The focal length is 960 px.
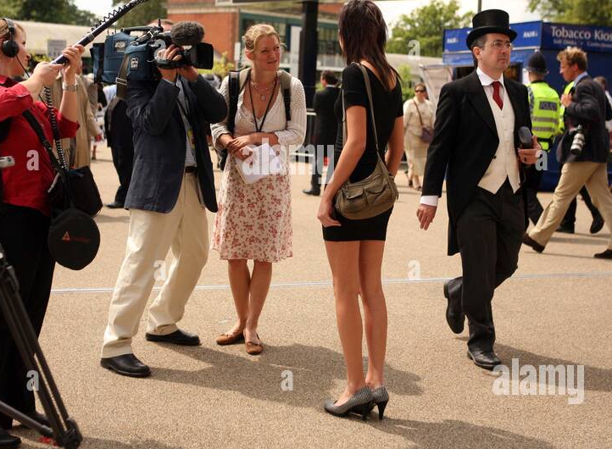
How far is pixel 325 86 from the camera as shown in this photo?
13.9 meters

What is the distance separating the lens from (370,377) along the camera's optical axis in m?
4.82

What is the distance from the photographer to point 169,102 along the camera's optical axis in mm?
5242

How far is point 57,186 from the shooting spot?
4099 millimetres

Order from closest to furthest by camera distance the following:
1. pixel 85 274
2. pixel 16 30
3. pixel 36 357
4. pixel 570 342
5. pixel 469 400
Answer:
pixel 36 357, pixel 16 30, pixel 469 400, pixel 570 342, pixel 85 274

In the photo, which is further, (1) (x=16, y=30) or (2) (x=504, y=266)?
(2) (x=504, y=266)

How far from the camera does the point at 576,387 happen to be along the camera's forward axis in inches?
218

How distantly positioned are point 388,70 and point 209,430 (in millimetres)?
1928

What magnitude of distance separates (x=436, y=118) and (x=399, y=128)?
104 cm

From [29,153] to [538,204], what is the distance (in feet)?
12.9

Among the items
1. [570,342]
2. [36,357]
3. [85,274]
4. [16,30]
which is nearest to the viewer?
[36,357]

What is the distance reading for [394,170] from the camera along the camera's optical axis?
475 cm

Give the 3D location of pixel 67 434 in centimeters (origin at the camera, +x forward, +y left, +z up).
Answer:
(357, 89, -78)

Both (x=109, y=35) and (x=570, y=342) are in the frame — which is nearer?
(x=109, y=35)

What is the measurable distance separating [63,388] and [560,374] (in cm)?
287

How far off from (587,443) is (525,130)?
6.63 ft

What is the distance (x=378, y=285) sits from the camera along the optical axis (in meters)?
4.72

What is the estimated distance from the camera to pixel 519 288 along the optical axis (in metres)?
8.31

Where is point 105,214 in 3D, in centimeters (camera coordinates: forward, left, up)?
(1245, 261, 13)

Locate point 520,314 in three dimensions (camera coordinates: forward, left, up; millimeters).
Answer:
(7332, -1624, -685)

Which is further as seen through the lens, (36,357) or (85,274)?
(85,274)

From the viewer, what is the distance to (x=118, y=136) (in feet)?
25.1

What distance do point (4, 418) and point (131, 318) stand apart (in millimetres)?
1178
